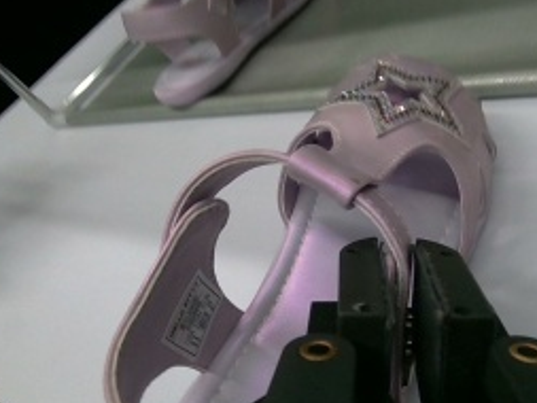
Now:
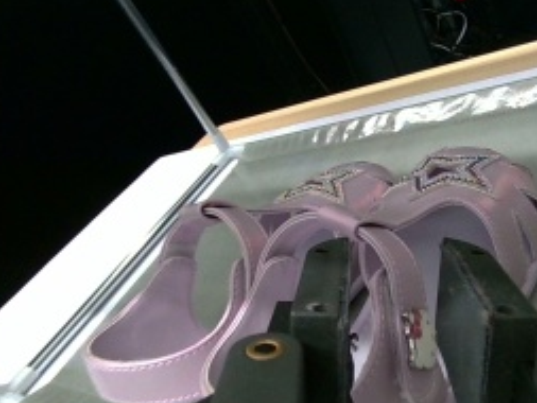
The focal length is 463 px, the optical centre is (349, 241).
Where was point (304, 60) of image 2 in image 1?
out of view
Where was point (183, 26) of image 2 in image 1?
out of view
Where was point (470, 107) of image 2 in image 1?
out of view
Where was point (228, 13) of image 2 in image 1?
out of view
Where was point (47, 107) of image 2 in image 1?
out of view
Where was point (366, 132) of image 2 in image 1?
out of view
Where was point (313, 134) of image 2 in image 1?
out of view
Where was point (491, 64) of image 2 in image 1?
out of view
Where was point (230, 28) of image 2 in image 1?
out of view
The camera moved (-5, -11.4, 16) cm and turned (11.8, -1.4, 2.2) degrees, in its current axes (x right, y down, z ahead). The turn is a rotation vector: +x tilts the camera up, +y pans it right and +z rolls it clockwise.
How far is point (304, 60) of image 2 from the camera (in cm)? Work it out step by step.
Match in image 1: out of view, so can't triangulate
Estimated depth ~ 140.8 cm
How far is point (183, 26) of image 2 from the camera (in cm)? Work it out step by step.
Match in image 1: out of view, so can't triangulate
Estimated depth ~ 114.6 cm
